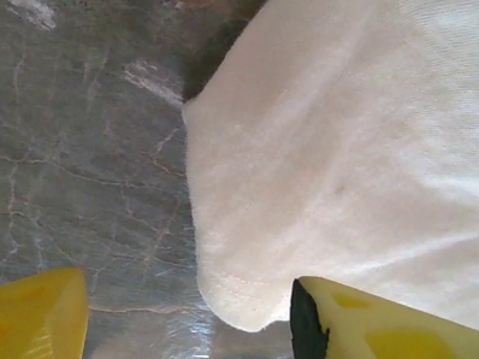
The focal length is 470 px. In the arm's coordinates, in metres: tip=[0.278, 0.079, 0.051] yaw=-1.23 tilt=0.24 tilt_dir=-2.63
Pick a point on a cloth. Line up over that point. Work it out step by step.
Cloth: pixel (382, 127)
Spot straight below the gripper: (182, 182)
Error right in the picture: about 0.050 m
Error up in the picture: about 0.011 m
Picture right, in the arm's axes = (cos(yaw), sin(yaw)) = (cos(-1.23), sin(-1.23)) = (0.334, -0.942)
Picture up, in the arm's axes = (-sin(yaw), cos(yaw)) = (0.942, 0.334)
Move = error right * picture right + error up * picture up = 0.050 * (0.334, -0.942) + 0.011 * (0.942, 0.334) = (0.027, -0.043) m
Goal = tip + move = (0.278, 0.079) + (0.027, -0.043) = (0.305, 0.036) m
Length of the move = sqrt(0.027^2 + (-0.043)^2) = 0.051 m
Lined up already (within 0.02 m)? 0.051 >= 0.02, so no
